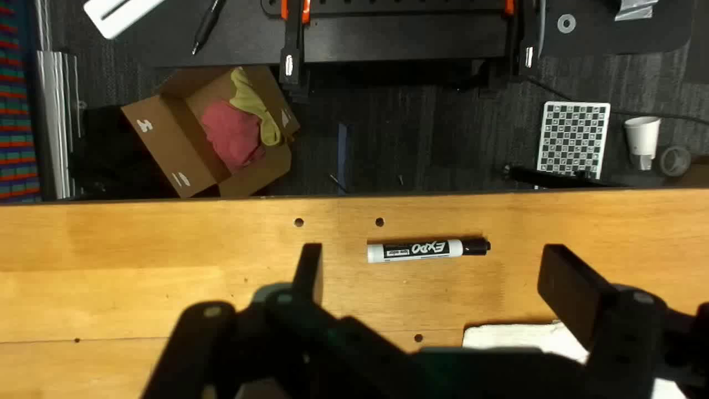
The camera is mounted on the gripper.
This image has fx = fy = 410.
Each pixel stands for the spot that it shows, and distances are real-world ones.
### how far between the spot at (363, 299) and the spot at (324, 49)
Around 263mm

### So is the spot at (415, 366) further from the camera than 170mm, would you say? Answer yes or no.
No

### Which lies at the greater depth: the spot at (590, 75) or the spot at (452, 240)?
The spot at (590, 75)

